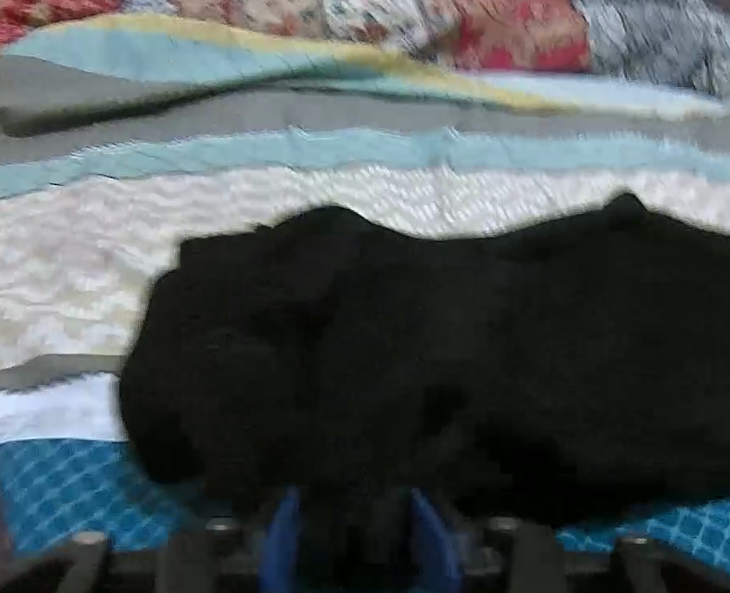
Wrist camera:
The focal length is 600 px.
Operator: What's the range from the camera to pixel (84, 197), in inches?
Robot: Close to 18.3 in.
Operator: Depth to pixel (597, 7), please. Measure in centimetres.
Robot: Roughly 79.9 cm.
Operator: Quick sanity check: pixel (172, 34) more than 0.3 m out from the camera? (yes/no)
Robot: Yes.
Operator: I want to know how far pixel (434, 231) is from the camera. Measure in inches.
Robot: About 17.0 in.
